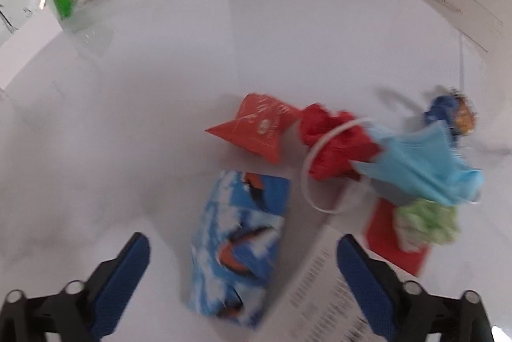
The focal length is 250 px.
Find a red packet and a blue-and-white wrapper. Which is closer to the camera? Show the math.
Red packet: pixel (255, 129), depth ≈ 17.1 cm
Blue-and-white wrapper: pixel (239, 248), depth ≈ 13.3 cm
Depths: 13.3 < 17.1
Closer to the camera: blue-and-white wrapper
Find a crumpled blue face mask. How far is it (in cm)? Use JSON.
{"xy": [425, 161], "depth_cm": 13.0}
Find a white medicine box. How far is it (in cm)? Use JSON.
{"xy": [322, 304], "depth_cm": 12.3}
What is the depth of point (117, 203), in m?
0.182
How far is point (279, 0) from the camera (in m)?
0.297
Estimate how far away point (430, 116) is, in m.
0.174
